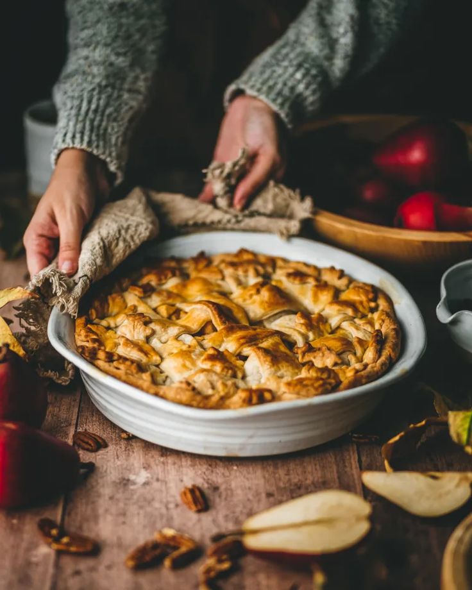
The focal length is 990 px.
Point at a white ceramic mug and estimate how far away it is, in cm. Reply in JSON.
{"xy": [38, 145], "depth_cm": 103.4}
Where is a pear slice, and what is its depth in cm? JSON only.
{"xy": [309, 526], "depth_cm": 60.7}
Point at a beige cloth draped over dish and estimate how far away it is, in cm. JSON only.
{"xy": [142, 229], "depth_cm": 84.0}
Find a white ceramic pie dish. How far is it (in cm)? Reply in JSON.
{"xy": [256, 419], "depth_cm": 65.9}
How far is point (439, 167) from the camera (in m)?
0.897
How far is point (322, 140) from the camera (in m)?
0.985
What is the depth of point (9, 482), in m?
0.636
